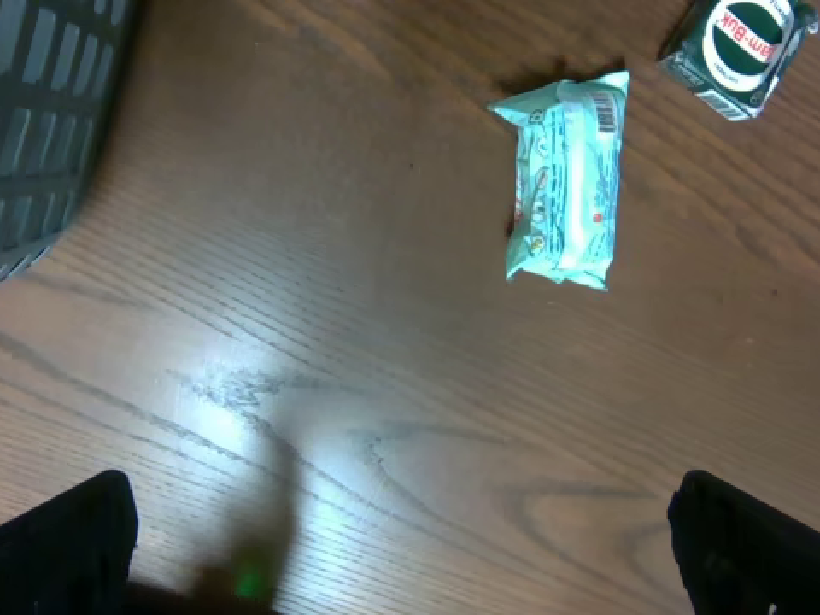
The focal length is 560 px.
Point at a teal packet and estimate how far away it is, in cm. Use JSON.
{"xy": [568, 117], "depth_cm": 29.9}
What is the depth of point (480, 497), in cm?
38.7
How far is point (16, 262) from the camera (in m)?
0.25
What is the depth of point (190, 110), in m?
0.32
